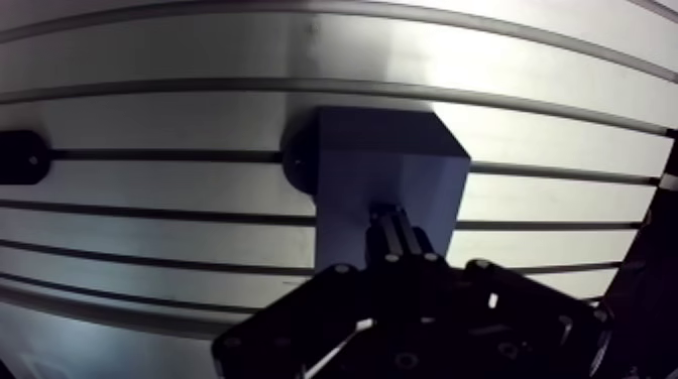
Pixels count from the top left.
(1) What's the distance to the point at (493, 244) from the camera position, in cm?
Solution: 29.5 centimetres
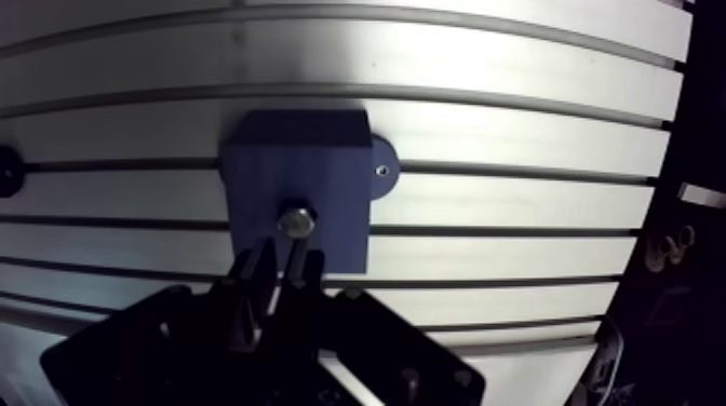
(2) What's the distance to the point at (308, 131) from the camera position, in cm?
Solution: 21.3 centimetres
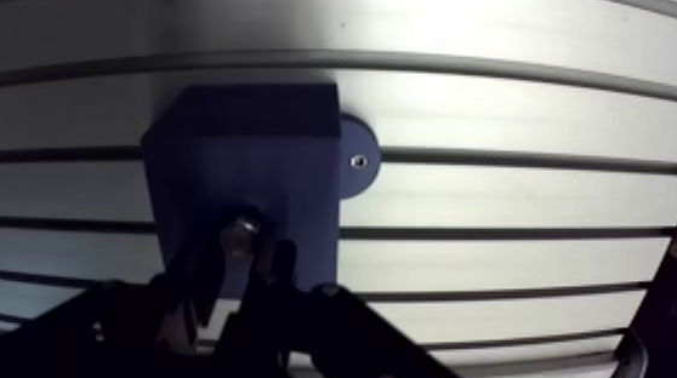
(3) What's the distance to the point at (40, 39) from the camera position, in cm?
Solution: 20.1 centimetres
